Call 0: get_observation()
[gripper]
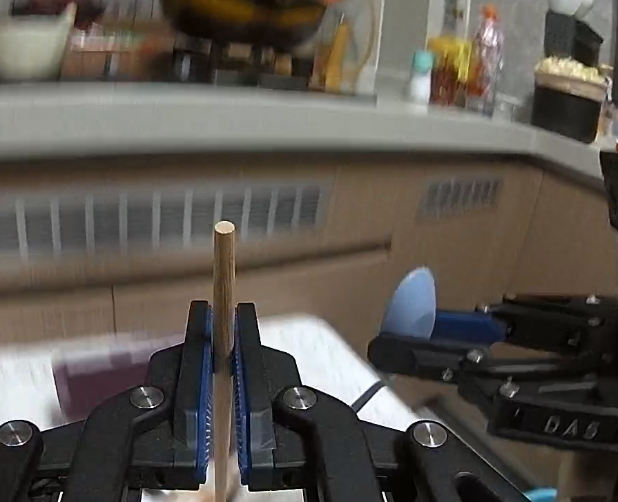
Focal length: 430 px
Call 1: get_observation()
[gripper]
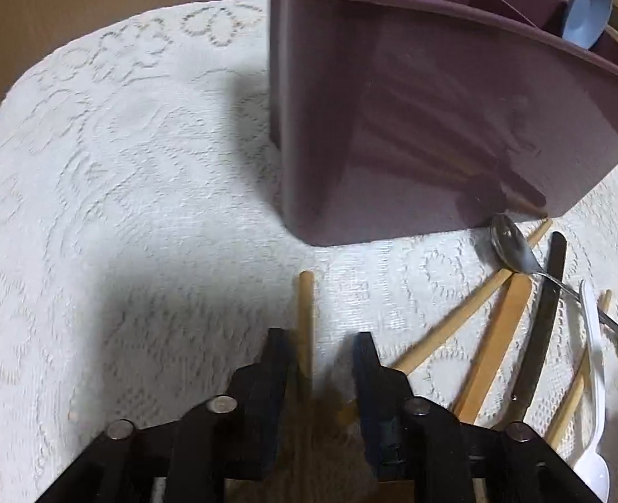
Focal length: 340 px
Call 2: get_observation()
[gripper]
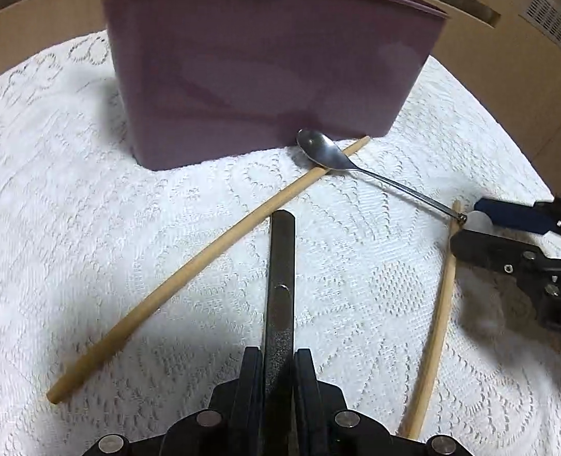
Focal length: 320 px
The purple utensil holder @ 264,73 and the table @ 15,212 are one hundred fifty-seven millimetres apart.
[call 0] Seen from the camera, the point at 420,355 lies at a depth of two hundred seven millimetres.
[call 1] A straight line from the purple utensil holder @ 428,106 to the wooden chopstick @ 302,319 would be eighty-seven millimetres long.
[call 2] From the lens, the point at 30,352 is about one hundred one millimetres away.
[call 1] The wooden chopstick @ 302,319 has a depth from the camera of one hundred twenty-nine millimetres.
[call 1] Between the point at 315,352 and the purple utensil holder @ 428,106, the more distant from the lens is the point at 315,352.
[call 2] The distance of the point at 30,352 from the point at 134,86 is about one hundred twenty-eight millimetres.
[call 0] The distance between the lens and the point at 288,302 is six hundred twenty-two millimetres.
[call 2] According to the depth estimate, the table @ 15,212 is one hundred thirty-seven millimetres from the camera.
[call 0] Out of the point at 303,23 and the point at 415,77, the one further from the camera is the point at 415,77.
